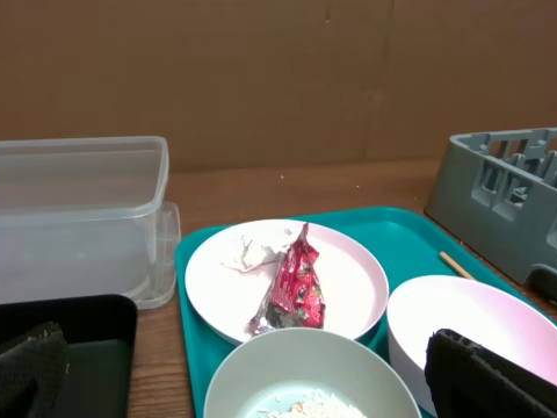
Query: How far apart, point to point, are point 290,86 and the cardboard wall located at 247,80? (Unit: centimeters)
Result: Around 6.7 centimeters.
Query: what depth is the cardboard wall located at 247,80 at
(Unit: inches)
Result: I'd estimate 22.1 inches.
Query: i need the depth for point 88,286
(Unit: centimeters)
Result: 31.5 centimeters.
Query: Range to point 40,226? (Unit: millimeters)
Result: Depth: 261 millimeters.
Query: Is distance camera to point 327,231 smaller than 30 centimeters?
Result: No.
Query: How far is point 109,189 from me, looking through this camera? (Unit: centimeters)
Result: The depth is 43.5 centimeters.
